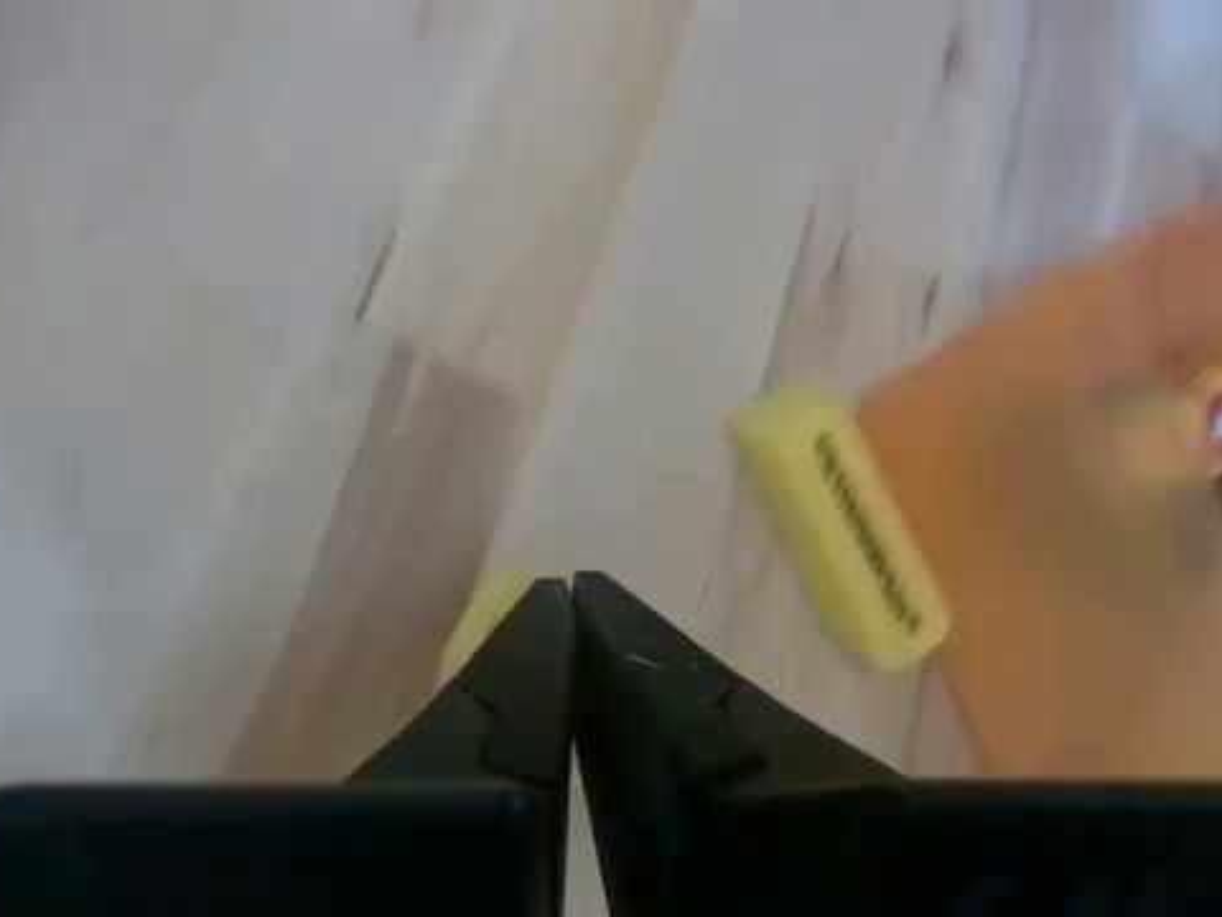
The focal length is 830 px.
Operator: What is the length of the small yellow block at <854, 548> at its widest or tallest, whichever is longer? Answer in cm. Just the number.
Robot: 6.0
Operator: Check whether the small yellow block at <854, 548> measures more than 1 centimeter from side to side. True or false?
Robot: true
